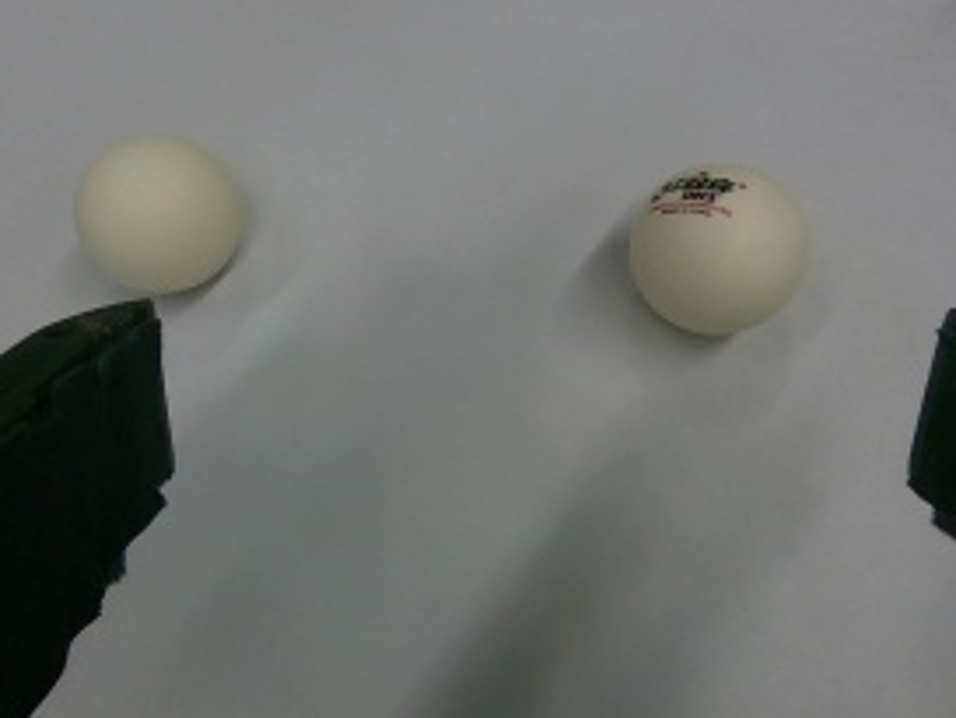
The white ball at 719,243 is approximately 0.04 meters in width.
